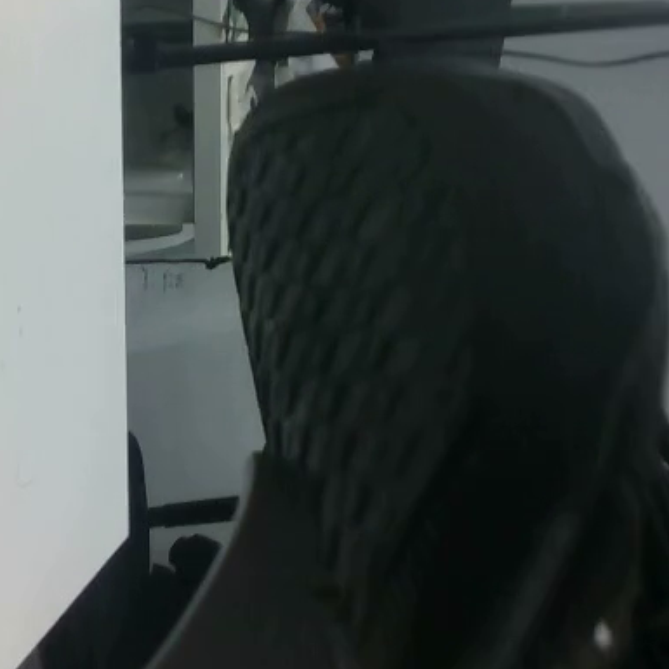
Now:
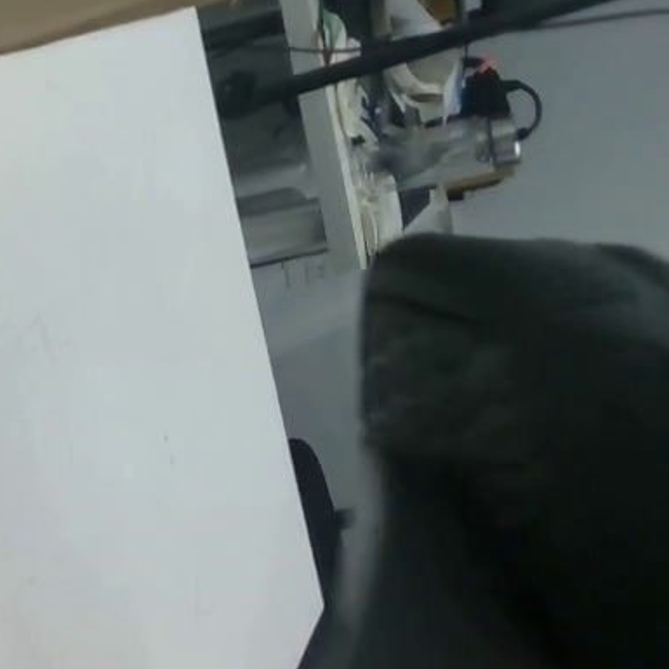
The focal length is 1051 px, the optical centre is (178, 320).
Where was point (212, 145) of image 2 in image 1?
[110, 70]
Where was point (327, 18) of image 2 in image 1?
[234, 13]
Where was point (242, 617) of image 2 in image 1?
[55, 505]
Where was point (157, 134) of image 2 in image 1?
[62, 34]
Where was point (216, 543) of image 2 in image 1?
[45, 426]
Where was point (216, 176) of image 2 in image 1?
[108, 100]
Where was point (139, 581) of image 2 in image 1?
out of view
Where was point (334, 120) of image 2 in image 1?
[223, 108]
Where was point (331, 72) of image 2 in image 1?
[230, 50]
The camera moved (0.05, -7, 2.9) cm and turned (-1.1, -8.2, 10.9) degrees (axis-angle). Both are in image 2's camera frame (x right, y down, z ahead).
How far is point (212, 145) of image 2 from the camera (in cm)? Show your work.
Same point in image 1: (110, 70)
Lens distortion: small
With the camera's turn undone = (110, 70) rotated by (1.1, 8.2, -10.9) degrees = (212, 52)
Shift in y = 52 - 145 = -93 px
Pixels from centre = 52 - 320 = -268 px
Depth = (focal length * move down - pixels from centre * move ahead) / shift = (1051 * (-7) - (-268) * 2.9) / (-93) = (-7357 - (-777.2)) / (-93) = -6579.8 / (-93) = 70.8 cm
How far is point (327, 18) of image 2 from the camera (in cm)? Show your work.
Same point in image 1: (234, 13)
Lens distortion: small
With the camera's turn undone = (234, 13) rotated by (1.1, 8.2, -10.9) degrees = (324, -33)
Shift in y = -33 - 18 = -51 px
Pixels from centre = -33 - 320 = -353 px
Depth = (focal length * move down - pixels from centre * move ahead) / shift = (1051 * (-7) - (-353) * 2.9) / (-51) = (-7357 - (-1023.7)) / (-51) = -6333.3 / (-51) = 124.2 cm
